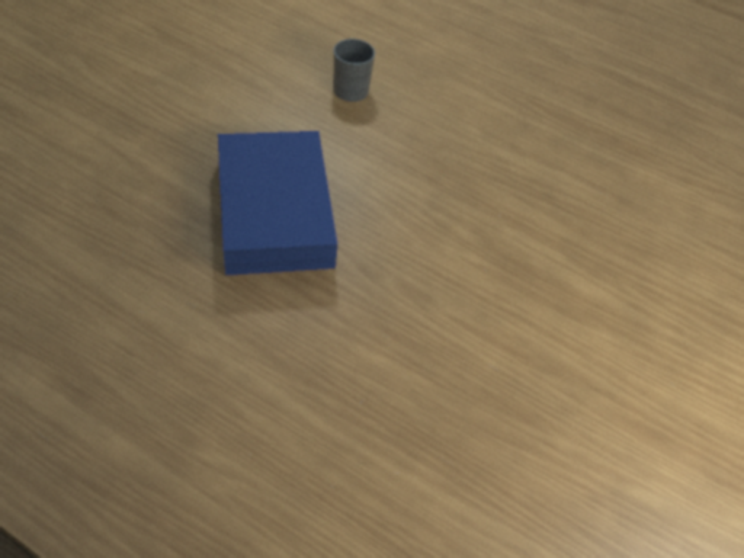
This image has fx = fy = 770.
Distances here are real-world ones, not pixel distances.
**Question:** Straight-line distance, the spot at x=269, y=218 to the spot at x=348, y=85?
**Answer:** 246 millimetres

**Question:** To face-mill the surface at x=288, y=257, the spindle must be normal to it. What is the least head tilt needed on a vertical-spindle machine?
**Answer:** 90°

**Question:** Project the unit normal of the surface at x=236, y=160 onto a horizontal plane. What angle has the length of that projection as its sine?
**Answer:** 0°

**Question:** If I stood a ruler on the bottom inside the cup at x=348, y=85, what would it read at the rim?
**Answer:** 53 millimetres

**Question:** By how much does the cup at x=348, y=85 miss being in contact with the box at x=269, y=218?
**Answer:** 103 millimetres

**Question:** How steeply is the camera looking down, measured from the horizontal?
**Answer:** 52°

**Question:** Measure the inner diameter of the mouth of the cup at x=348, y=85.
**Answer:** 46 millimetres

